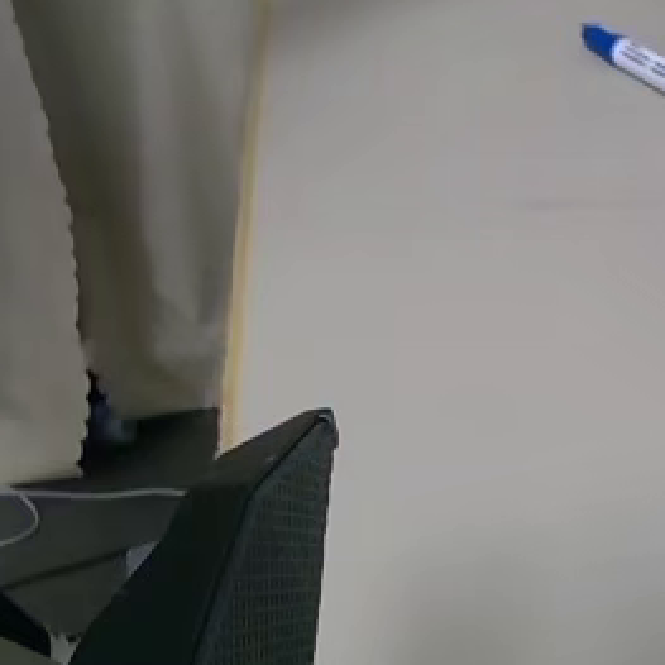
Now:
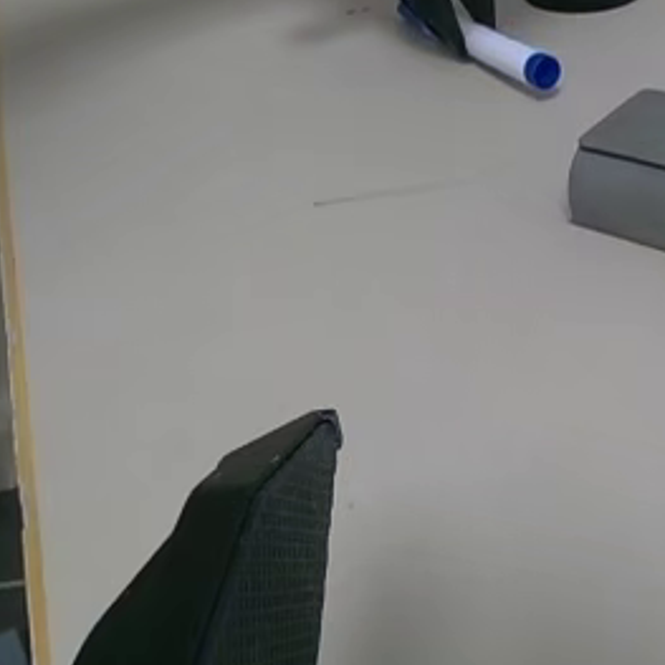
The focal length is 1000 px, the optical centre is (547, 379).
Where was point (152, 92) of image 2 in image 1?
[393, 80]
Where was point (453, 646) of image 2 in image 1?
[560, 631]
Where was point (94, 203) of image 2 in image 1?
[326, 176]
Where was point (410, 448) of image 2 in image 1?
[558, 448]
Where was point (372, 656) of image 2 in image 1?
[488, 624]
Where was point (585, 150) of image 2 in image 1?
out of view
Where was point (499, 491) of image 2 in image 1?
[629, 503]
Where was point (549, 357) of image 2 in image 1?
out of view
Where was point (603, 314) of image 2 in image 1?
out of view
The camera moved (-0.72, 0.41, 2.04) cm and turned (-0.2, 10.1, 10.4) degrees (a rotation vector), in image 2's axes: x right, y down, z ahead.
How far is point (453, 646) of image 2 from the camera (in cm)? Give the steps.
In image 1: (560, 631)
Lens distortion: small
With the camera's turn undone = (560, 631) rotated by (0.2, -10.1, -10.4) degrees = (429, 639)
Shift in x = 429 - 453 = -24 px
Pixels from centre = 429 - 547 = -118 px
Depth = (focal length * move right - pixels from centre * move ahead) / shift = (1000 * (-0.72) - (-118) * 2.04) / (-24) = (-720 - (-240.72)) / (-24) = -479.28 / (-24) = 20.0 cm
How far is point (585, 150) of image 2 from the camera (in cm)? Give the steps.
In image 1: out of view, so can't triangulate
Estimated depth: about 31.5 cm
